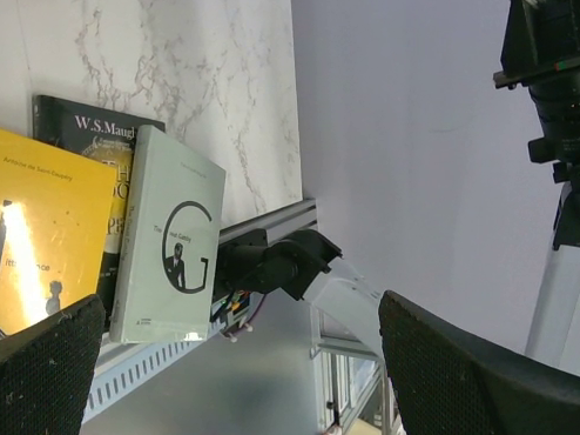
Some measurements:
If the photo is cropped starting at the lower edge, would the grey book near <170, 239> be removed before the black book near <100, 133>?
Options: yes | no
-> yes
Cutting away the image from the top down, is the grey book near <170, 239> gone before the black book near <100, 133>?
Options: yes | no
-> no
